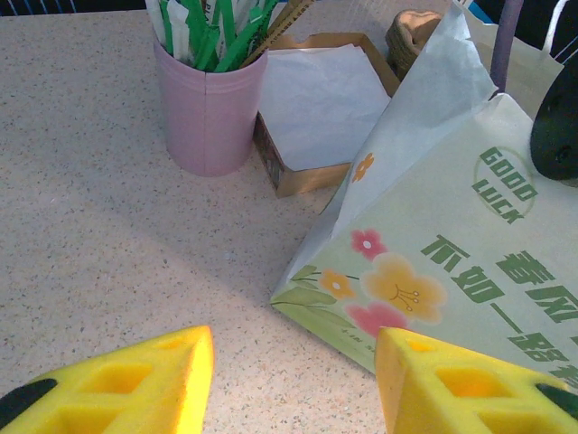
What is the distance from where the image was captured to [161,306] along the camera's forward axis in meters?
0.34

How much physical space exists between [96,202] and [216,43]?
226mm

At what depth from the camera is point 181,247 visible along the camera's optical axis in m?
0.38

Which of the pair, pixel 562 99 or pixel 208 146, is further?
pixel 208 146

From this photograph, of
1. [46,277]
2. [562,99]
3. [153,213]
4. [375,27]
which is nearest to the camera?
[562,99]

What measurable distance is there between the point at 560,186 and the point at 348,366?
27.9cm

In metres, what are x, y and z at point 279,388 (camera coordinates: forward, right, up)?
(0.332, -0.009, -0.163)

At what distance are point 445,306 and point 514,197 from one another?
0.286 ft

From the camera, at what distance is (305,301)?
304 mm

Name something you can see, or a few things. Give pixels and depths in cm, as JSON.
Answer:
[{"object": "table", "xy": [90, 226], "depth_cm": 36.5}]

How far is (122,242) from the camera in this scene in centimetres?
36.5

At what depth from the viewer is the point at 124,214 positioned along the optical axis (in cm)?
37.9

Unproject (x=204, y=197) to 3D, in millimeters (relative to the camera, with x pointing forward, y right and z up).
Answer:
(409, -98, 22)

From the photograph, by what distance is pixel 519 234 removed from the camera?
0.513 ft

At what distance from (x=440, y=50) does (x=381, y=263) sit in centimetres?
12.2

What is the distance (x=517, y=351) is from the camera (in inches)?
7.75

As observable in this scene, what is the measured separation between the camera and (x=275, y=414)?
0.32 m

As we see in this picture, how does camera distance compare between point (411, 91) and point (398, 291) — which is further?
point (398, 291)
